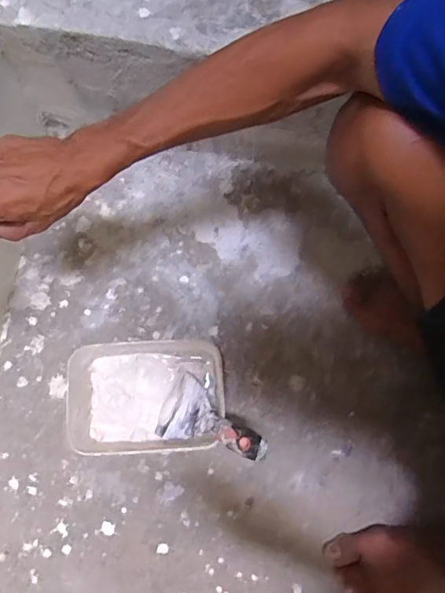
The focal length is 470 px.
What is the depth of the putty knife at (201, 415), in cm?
58.3
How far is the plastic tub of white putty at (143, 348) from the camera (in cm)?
62.8
